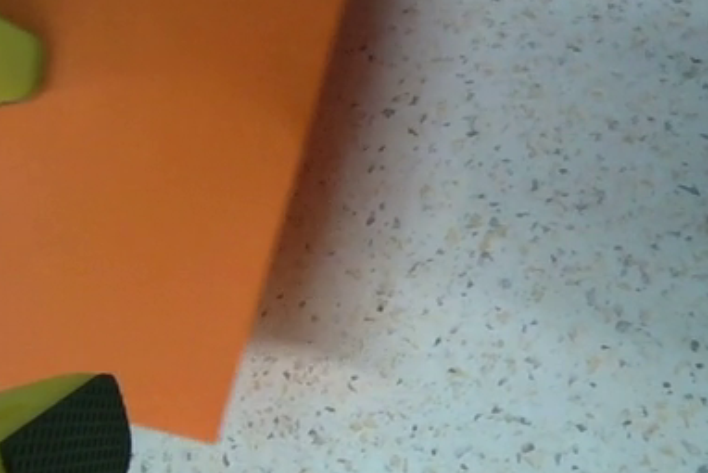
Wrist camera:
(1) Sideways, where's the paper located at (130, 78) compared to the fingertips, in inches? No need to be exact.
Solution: That's 3 inches to the left.
